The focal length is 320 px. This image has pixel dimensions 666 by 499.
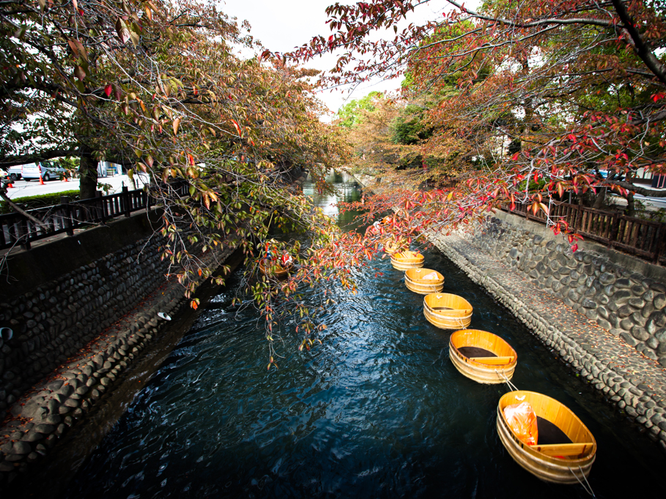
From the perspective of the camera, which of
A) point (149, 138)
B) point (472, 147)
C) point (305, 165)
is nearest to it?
point (149, 138)

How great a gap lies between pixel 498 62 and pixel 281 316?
28.9ft

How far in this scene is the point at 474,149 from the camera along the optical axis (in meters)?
12.7

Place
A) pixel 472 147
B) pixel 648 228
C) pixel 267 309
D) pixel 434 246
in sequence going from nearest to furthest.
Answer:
pixel 267 309 → pixel 648 228 → pixel 472 147 → pixel 434 246

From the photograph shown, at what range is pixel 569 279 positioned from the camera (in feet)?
31.5

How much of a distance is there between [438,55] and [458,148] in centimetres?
669

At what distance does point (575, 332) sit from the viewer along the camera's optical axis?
8174 millimetres

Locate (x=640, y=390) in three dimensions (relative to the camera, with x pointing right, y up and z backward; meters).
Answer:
(6.10, -2.79, -6.14)

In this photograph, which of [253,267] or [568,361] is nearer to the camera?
[253,267]

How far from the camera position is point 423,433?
624 cm

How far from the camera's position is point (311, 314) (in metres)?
10.6

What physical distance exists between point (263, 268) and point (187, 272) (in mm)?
1273

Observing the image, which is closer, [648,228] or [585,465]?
[585,465]

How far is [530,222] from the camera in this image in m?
12.2

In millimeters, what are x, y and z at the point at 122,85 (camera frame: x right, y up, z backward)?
(-2691, 2099, -4111)

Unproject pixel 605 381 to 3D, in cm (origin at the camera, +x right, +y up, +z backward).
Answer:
(588, -285, -670)

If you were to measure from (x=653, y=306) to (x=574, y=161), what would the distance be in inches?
200

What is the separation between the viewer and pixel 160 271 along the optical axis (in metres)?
11.6

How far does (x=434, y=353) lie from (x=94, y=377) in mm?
8081

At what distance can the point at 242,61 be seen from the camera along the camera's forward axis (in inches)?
335

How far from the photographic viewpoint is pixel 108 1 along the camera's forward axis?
3.79m

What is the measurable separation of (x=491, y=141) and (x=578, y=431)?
10.1 meters

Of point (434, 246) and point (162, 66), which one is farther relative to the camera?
point (434, 246)
